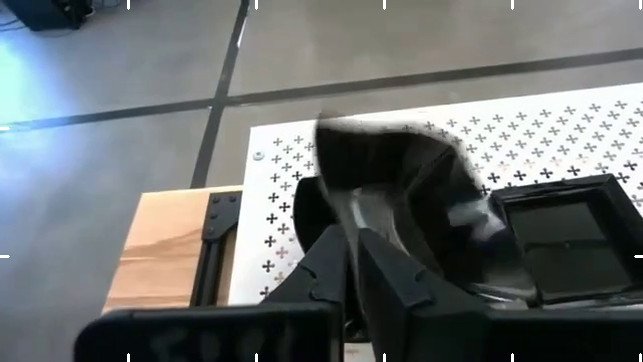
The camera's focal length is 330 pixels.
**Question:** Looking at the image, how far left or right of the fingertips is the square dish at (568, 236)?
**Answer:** Right by 4 inches

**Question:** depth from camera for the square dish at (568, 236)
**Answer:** 6 inches

